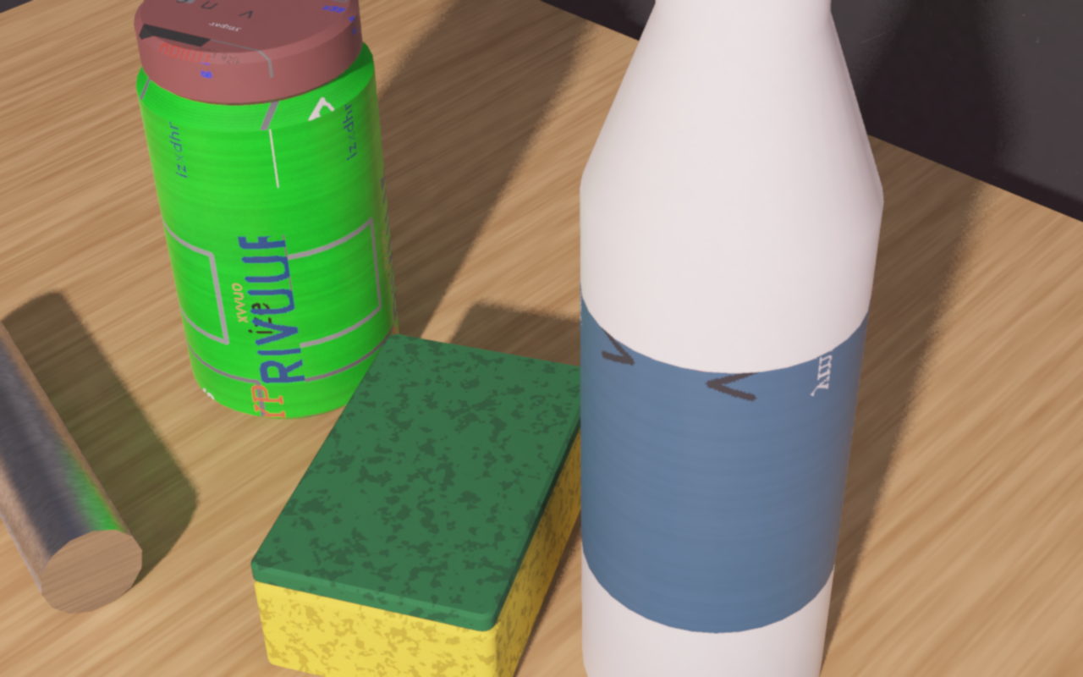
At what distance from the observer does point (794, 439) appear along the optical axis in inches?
12.79

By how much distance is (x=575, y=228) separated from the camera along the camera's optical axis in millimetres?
553

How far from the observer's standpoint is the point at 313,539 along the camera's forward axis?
1.269 ft

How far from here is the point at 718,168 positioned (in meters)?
0.290

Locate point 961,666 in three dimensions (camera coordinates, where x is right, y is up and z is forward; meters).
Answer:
(0.104, -0.082, 0.399)

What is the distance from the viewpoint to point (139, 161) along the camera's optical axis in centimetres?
59.3

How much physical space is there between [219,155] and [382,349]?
7.0 cm

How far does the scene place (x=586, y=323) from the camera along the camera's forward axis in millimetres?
331

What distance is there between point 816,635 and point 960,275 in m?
0.190

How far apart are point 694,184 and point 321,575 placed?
14.3cm

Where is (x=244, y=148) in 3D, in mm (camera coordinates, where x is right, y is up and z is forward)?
(-76, 49, 412)

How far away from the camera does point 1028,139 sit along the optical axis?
63.0 centimetres

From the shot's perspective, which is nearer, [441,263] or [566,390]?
[566,390]

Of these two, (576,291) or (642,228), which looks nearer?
(642,228)

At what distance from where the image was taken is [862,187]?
0.303 m

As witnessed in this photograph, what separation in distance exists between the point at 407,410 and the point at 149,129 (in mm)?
101

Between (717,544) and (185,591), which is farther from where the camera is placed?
(185,591)

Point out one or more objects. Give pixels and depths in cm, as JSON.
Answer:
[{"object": "jar", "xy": [270, 195], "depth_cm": 42.2}]
